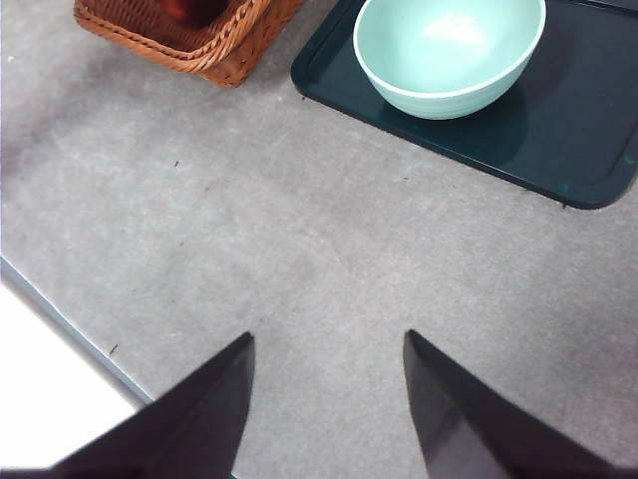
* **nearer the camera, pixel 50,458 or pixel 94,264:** pixel 50,458
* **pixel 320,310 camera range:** 303 mm
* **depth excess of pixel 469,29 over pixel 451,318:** 64 mm
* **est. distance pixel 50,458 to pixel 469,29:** 439 mm
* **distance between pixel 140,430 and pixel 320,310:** 229 mm
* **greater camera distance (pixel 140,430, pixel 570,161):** pixel 570,161
